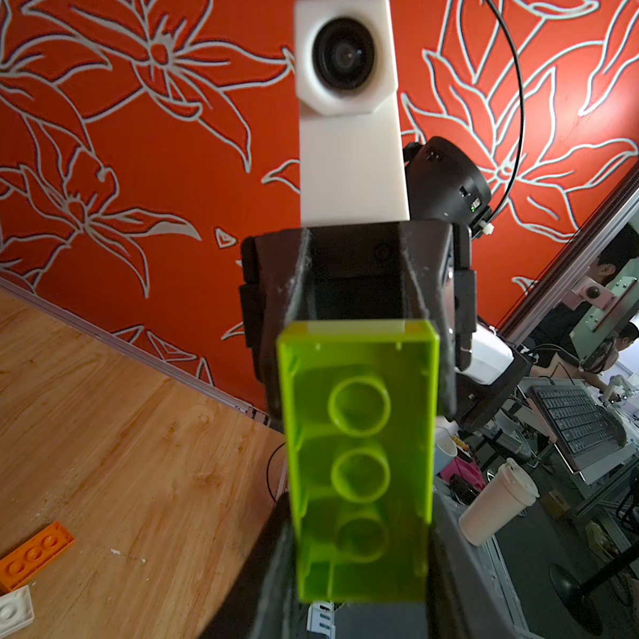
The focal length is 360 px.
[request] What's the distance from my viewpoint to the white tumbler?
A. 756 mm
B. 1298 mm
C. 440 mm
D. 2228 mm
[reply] A.
